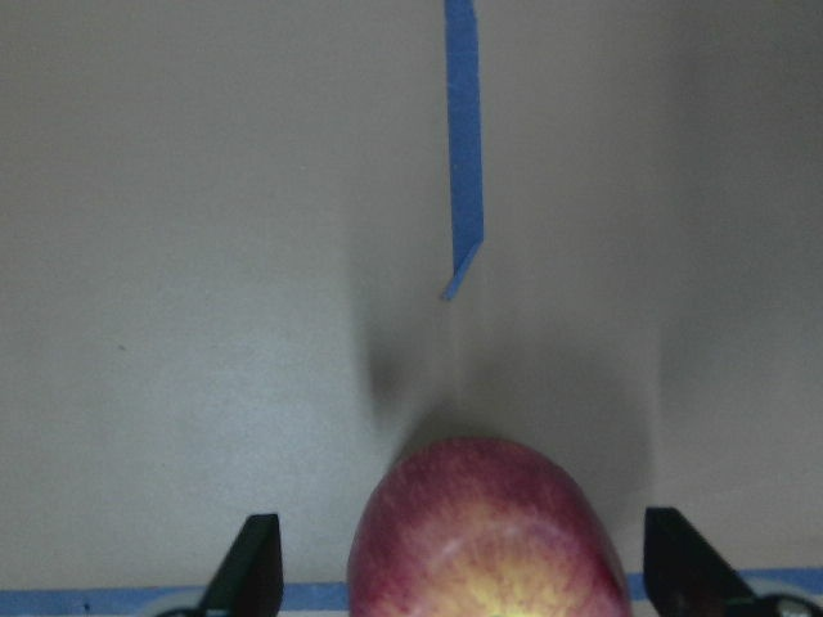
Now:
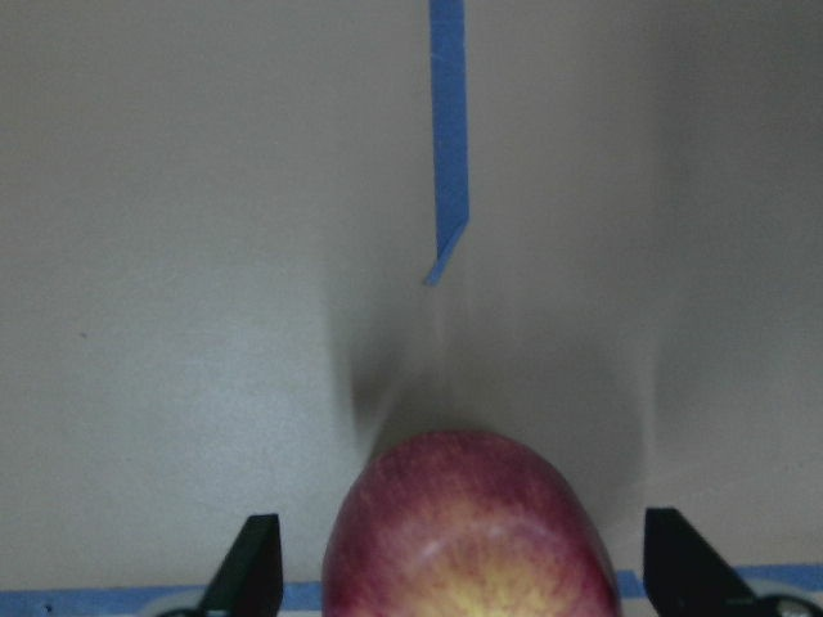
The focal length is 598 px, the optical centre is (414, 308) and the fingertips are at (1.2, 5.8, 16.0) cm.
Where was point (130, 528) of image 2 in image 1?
[164, 531]
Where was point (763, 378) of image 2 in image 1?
[766, 386]
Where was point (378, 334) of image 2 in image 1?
[398, 347]
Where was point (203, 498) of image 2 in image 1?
[233, 501]
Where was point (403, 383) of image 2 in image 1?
[422, 393]
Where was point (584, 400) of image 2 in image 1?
[594, 408]
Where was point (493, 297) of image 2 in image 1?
[507, 311]
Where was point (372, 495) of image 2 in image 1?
[394, 498]
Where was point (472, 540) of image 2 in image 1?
[489, 539]
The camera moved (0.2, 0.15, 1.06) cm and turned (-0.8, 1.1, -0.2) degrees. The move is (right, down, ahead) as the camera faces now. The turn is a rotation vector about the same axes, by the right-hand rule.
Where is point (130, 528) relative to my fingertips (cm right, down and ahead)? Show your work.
In image 1: (164, 531)
Lens distortion: small
Without the rotation = (164, 531) rotated by (0.8, -1.1, 0.2) degrees = (151, 522)
Parallax in x = 151 - 130 = 21 px
Pixels from centre = 151 - 414 = -263 px
Depth = (focal length * move right - pixels from centre * move ahead) / parallax = (598 * 0.2 - (-263) * 1.06) / 21 = (119.6 - (-278.78)) / 21 = 398.38 / 21 = 19.0 cm
Right of the camera = (x - centre x) * depth / focal length = (130 - 414) * 19.0 / 598 = -9.0 cm
Down from the camera = (y - centre y) * depth / focal length = (528 - 308) * 19.0 / 598 = 7.0 cm
From the fingertips = (right, down, depth) - fingertips = (-9.0, 7.0, 19.0) - (1.2, 5.8, 16.0) = (-10.2, 1.2, 3.0) cm
Between the fingers? no
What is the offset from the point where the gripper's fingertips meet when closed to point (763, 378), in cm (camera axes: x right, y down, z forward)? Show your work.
In image 1: (766, 386)
Lens distortion: small
Without the rotation = (766, 386) rotated by (0.8, -1.1, 0.2) degrees = (750, 378)
Parallax in x = 750 - 763 = -13 px
Pixels from centre = 750 - 414 = 336 px
Depth = (focal length * move right - pixels from centre * move ahead) / parallax = (598 * 0.2 - 336 * 1.06) / (-13) = (119.6 - 356.16) / (-13) = -236.56 / (-13) = 18.2 cm
Right of the camera = (x - centre x) * depth / focal length = (763 - 414) * 18.2 / 598 = 10.6 cm
Down from the camera = (y - centre y) * depth / focal length = (378 - 308) * 18.2 / 598 = 2.1 cm
From the fingertips = (right, down, depth) - fingertips = (10.6, 2.1, 18.2) - (1.2, 5.8, 16.0) = (9.4, -3.7, 2.2) cm
Between the fingers? no
